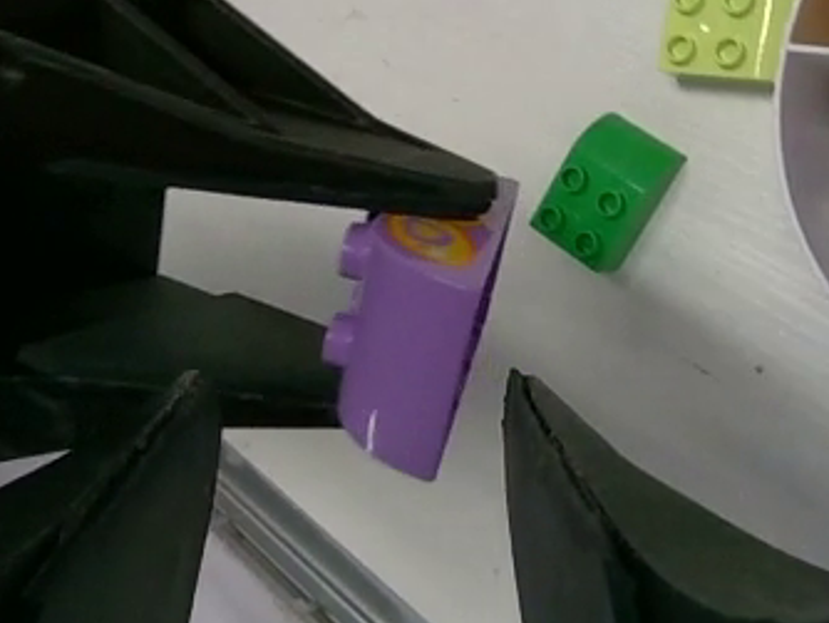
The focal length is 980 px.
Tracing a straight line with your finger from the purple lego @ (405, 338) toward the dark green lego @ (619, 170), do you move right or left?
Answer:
right
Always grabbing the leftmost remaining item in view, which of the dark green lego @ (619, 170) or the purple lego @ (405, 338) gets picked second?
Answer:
the dark green lego
